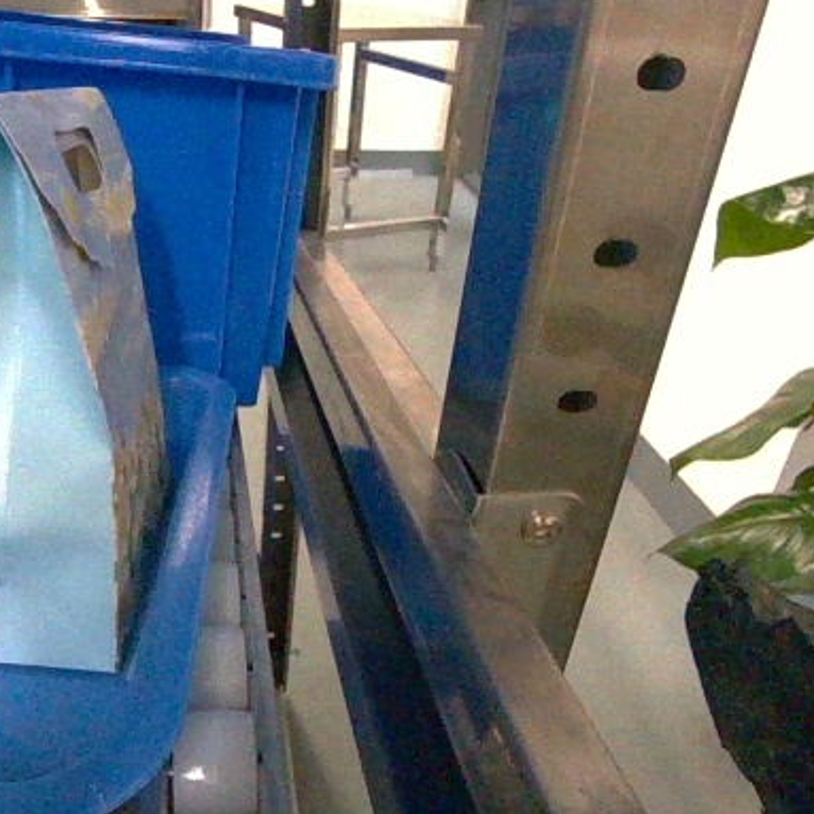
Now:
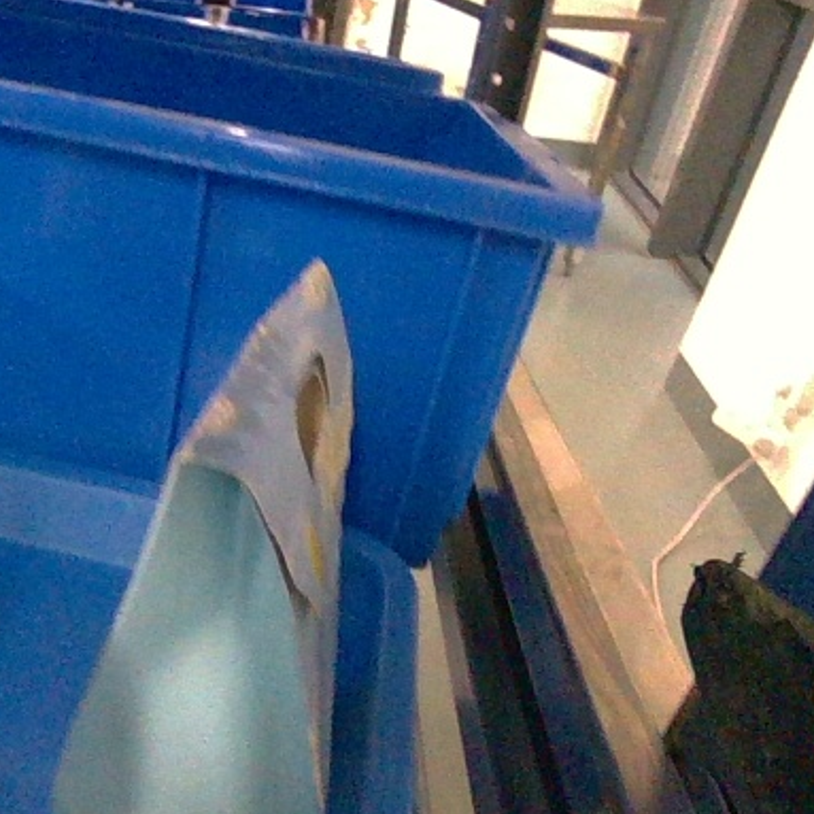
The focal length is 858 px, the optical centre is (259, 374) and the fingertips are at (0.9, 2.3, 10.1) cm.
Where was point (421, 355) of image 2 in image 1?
[214, 201]
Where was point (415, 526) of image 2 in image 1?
[236, 358]
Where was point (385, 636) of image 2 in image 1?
[207, 422]
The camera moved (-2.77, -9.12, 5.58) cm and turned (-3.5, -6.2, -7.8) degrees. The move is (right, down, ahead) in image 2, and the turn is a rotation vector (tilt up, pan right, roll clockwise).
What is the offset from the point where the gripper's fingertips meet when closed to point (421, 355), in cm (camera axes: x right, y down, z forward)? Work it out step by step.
In image 1: (214, 201)
Lens distortion: small
Corrected for the turn = (214, 201) rotated by (3.5, 6.2, 7.8) degrees = (335, 147)
Shift in y = 147 − 355 = -208 px
Pixels from centre = 147 − 374 = -227 px
Depth = (focal length × move down − pixels from centre × move ahead) ÷ shift = (858 × (-9.12) − (-227) × 5.58) ÷ (-208) = (-7824.96 − (-1266.66)) ÷ (-208) = -6558.3 ÷ (-208) = 31.5 cm
Right of the camera = (x − centre x) × depth ÷ focal length = (421 − 259) × 31.5 ÷ 858 = 5.9 cm
Down from the camera = (y − centre y) × depth ÷ focal length = (355 − 374) × 31.5 ÷ 858 = -0.7 cm
Offset = (right, down, depth) − fingertips = (5.9, -0.7, 31.5) − (0.9, 2.3, 10.1) = (5.0, -3.0, 21.4) cm
Between the fingers? no
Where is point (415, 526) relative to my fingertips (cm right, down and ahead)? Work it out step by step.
In image 1: (236, 358)
Lens distortion: small
Corrected for the turn = (236, 358) rotated by (3.5, 6.2, 7.8) degrees = (335, 309)
Shift in y = 309 − 526 = -217 px
Pixels from centre = 309 − 374 = -65 px
Depth = (focal length × move down − pixels from centre × move ahead) ÷ shift = (858 × (-9.12) − (-65) × 5.58) ÷ (-217) = (-7824.96 − (-362.7)) ÷ (-217) = -7462.26 ÷ (-217) = 34.4 cm
Right of the camera = (x − centre x) × depth ÷ focal length = (415 − 259) × 34.4 ÷ 858 = 6.3 cm
Down from the camera = (y − centre y) × depth ÷ focal length = (526 − 374) × 34.4 ÷ 858 = 6.1 cm
Offset = (right, down, depth) − fingertips = (6.3, 6.1, 34.4) − (0.9, 2.3, 10.1) = (5.4, 3.8, 24.3) cm
Between the fingers? no
